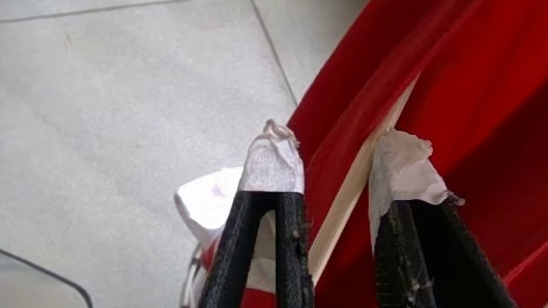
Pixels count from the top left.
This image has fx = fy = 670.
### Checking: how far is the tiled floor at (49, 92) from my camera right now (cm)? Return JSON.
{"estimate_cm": 102.6}

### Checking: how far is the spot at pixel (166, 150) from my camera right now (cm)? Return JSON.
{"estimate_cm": 99.7}

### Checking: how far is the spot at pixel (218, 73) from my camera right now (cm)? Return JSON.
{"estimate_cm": 109.3}

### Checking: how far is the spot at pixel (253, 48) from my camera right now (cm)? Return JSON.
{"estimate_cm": 113.2}

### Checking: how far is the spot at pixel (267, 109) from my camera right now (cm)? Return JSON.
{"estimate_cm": 107.3}

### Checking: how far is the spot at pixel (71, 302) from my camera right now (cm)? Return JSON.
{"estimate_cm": 59.4}

